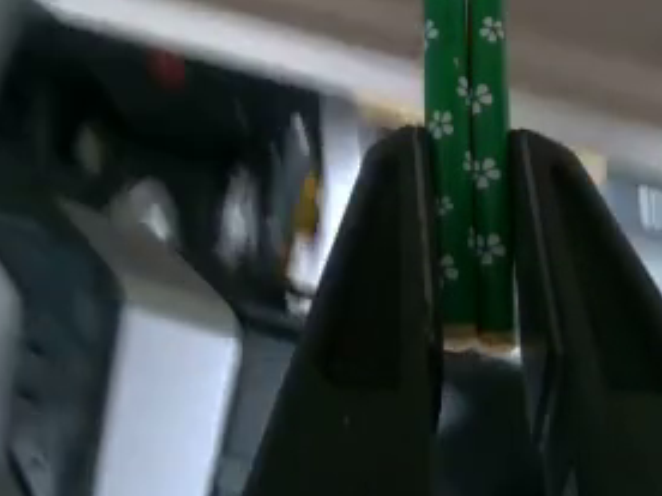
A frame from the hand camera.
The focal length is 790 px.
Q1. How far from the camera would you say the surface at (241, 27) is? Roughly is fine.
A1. roughly 319 mm

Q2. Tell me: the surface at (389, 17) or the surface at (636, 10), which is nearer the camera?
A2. the surface at (389, 17)

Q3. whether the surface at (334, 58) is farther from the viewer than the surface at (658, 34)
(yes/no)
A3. no

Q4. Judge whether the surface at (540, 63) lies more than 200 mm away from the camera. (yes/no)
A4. yes

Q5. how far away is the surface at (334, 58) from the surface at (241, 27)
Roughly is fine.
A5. roughly 40 mm

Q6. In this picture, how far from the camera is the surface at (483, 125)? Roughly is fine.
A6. roughly 114 mm

